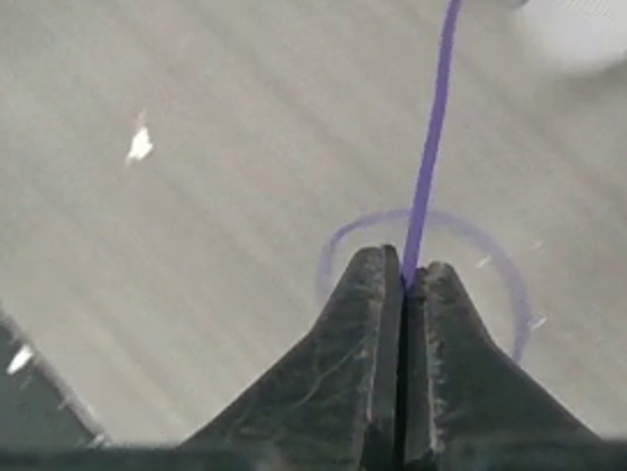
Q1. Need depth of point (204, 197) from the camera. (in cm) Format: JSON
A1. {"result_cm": 46}

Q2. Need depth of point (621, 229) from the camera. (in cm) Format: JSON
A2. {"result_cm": 41}

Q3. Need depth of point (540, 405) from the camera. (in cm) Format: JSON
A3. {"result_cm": 9}

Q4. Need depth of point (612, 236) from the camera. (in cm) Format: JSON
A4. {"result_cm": 41}

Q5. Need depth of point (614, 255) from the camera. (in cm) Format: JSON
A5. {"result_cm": 41}

